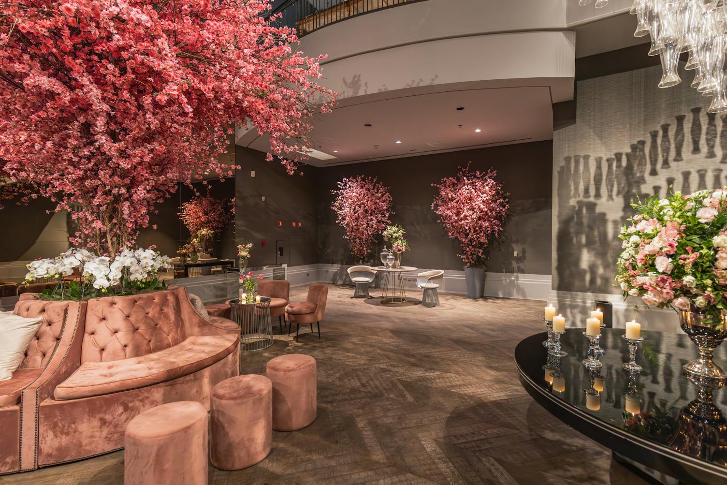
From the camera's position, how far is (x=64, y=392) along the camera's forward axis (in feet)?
7.63

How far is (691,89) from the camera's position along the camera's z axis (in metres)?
4.19

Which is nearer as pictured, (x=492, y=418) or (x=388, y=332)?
(x=492, y=418)

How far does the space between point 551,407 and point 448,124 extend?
6.06 metres

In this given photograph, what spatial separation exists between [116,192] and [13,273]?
2734mm

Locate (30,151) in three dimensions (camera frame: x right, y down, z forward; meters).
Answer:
(-2.42, -0.66, 2.61)

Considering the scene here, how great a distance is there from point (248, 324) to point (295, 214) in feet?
19.1

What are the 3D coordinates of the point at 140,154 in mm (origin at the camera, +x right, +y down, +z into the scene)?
(-1711, -673, 2739)

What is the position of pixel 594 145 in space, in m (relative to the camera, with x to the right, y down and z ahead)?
(3.19, -1.34, 4.75)

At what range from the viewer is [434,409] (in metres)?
2.97

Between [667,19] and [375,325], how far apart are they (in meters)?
4.98

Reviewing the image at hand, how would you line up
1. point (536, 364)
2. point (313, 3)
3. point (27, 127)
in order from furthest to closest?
point (313, 3) > point (27, 127) > point (536, 364)

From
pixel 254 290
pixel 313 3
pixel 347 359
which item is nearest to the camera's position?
pixel 347 359

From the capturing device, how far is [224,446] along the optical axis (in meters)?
2.23

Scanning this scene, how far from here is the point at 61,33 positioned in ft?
7.62

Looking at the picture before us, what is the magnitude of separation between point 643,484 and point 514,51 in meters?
4.78

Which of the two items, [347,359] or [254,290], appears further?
[254,290]

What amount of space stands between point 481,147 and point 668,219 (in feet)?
24.2

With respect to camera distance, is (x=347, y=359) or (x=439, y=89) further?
(x=439, y=89)

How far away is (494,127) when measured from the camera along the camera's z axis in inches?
278

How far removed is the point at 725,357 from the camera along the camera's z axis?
82.1 inches

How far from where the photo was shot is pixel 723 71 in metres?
3.43

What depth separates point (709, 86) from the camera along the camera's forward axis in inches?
115
